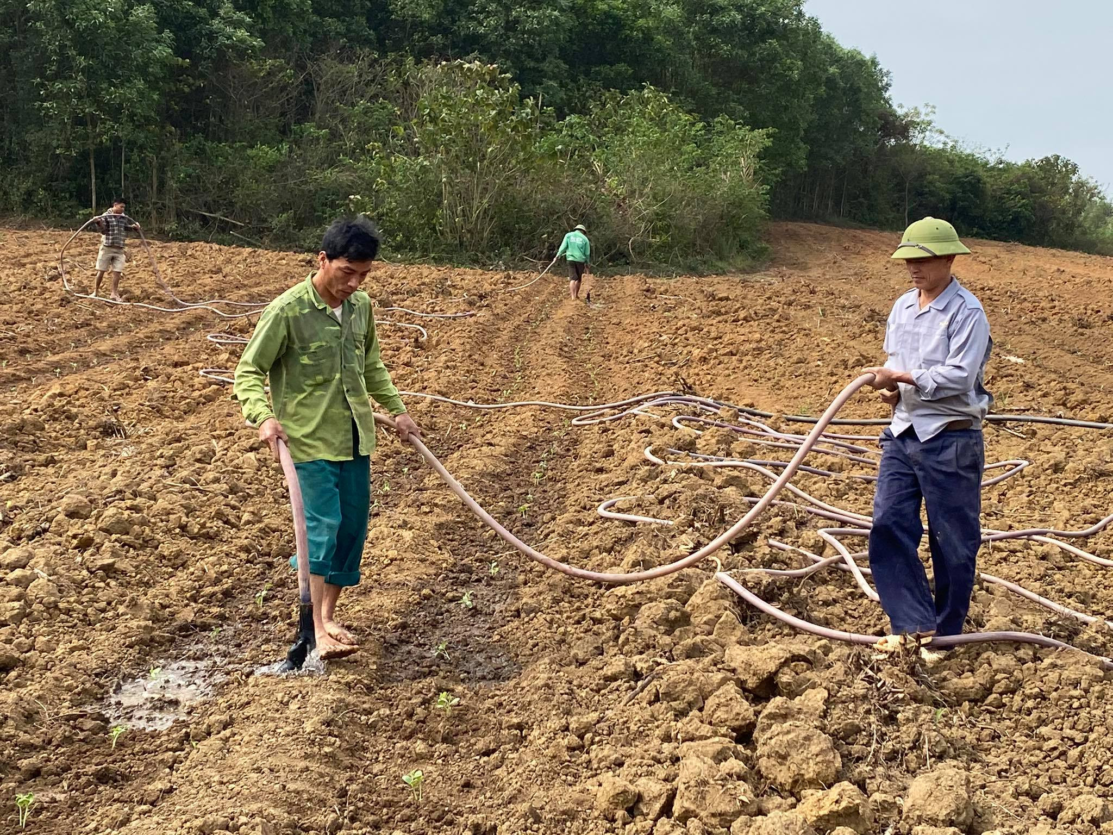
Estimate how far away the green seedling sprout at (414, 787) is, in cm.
300.2
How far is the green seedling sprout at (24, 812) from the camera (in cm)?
282.4
